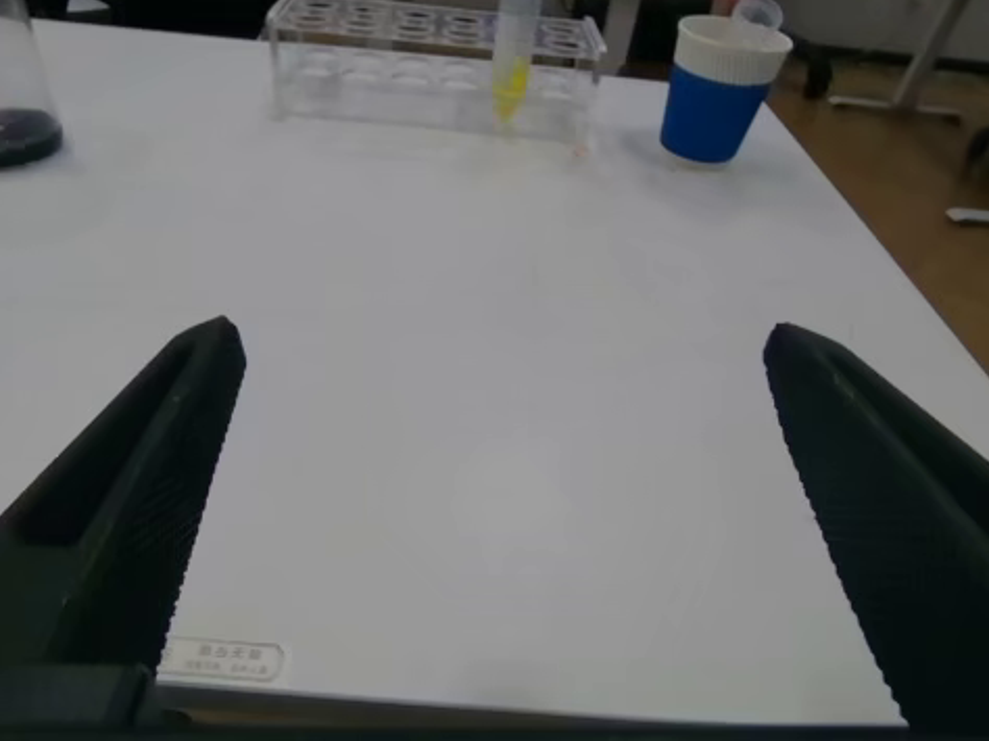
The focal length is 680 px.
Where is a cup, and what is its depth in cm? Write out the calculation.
Position in the image: (731, 55)
Edge pixels: (671, 83), (764, 98)
Size in the image = sqrt((764 - 671)**2 + (98 - 83)**2) = 94 px
True size ~ 6.4 cm
Depth = focal length * true size / size in the image = 680 * 6.4 / 94 = 46.3 cm
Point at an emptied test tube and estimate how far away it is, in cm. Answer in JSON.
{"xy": [512, 80], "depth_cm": 49.2}
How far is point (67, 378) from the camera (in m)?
0.301
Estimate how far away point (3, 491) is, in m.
0.256
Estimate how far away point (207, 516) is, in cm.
25.6
